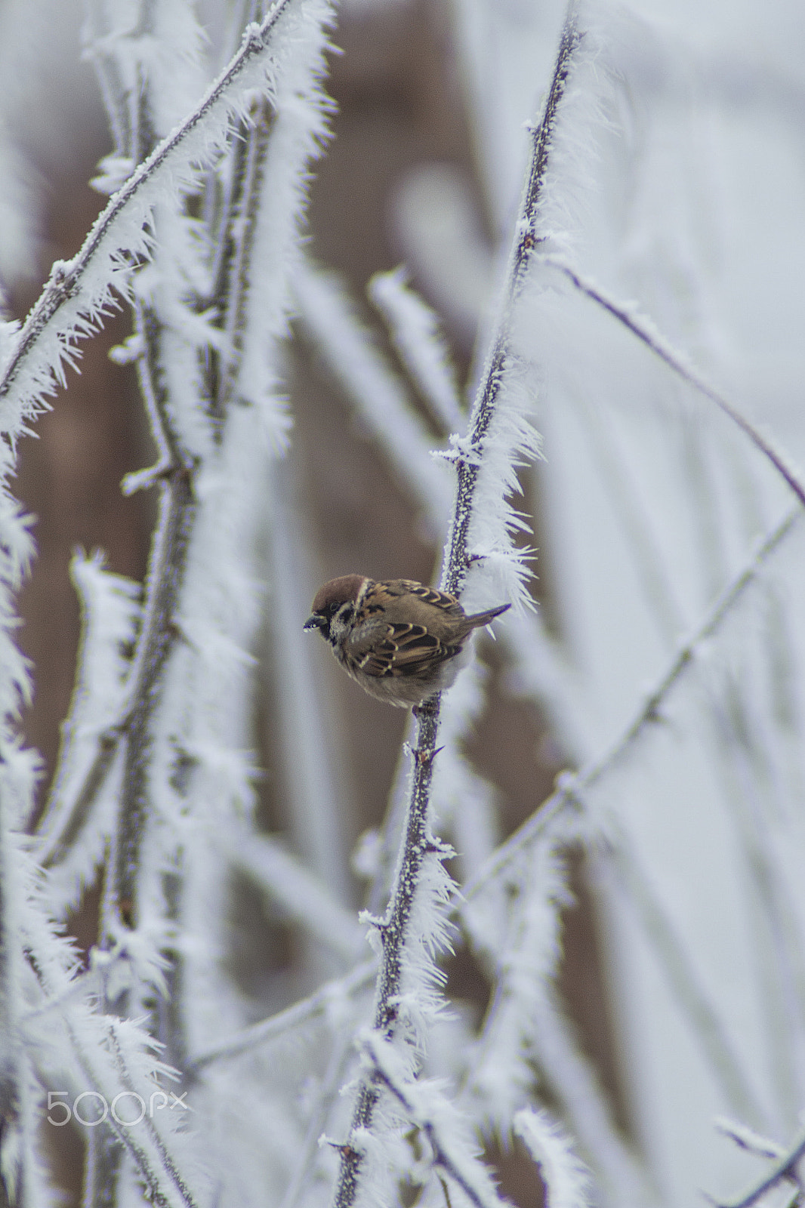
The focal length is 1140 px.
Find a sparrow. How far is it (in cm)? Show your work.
Pixel: (396, 636)
Edges: (311, 614), (468, 655)
Size in pixels = √((468 − 311)² + (655 − 614)²) = 162 px
Physical size ≈ 9.5 cm
Depth = focal length × physical size ÷ size in pixels = 1140 × 9.5 ÷ 162 = 66.9 cm
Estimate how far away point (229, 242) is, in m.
0.484
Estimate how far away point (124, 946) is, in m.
0.471
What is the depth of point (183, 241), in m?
0.471
